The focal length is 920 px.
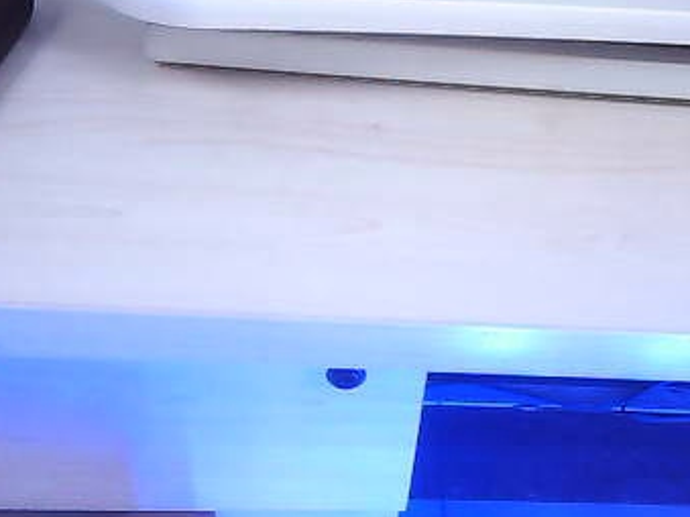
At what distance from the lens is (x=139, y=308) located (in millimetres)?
329

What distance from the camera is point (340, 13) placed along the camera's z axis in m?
0.397

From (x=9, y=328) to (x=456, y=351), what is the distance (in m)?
0.154

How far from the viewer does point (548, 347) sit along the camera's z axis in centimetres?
33.2

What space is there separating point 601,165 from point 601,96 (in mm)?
60

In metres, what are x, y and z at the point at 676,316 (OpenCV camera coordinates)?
(0.123, 0.022, 0.336)

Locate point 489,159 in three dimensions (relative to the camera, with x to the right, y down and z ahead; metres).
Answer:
(0.064, -0.044, 0.404)

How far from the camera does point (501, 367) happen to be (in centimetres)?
33.9

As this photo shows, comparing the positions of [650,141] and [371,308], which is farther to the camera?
[650,141]

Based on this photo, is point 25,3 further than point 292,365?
Yes

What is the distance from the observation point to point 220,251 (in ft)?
1.153

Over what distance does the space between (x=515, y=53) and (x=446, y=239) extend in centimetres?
11.5

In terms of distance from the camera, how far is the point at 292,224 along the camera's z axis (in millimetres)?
365

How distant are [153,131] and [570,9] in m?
0.193

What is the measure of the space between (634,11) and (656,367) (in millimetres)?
172

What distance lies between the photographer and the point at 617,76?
435mm

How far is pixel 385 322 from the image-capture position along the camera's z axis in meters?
0.327

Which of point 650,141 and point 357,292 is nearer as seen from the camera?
point 357,292

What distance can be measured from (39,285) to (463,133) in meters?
0.190

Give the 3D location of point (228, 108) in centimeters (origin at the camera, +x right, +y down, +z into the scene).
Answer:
(-5.2, -6.8, 42.3)

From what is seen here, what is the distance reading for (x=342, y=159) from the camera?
0.398 meters
